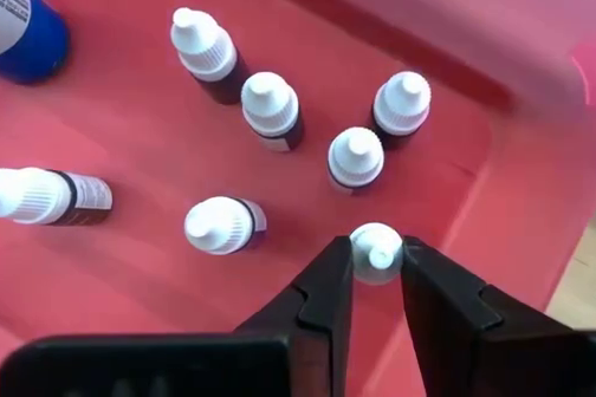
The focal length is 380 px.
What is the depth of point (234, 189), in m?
0.15
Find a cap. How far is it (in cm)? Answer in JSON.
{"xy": [403, 95], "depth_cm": 10.7}
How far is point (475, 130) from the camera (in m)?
0.15
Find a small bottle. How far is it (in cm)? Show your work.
Location: (27, 195)
Edge pixels: (34, 224), (36, 168)
Size in the image = √((36 - 34)² + (224 - 168)²) = 56 px
Physical size ≈ 1.7 cm
Distance = focal length × physical size / size in the image = 380 × 1.7 / 56 = 11.5 cm
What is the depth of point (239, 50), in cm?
15.5
